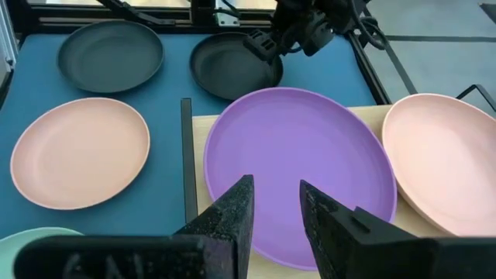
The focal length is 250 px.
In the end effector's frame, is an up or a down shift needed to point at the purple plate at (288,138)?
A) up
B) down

B)

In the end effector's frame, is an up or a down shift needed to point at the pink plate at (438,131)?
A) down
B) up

A)

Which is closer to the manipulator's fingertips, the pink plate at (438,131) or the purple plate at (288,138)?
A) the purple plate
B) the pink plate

A)

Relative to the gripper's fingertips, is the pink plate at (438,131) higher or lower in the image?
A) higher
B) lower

A)

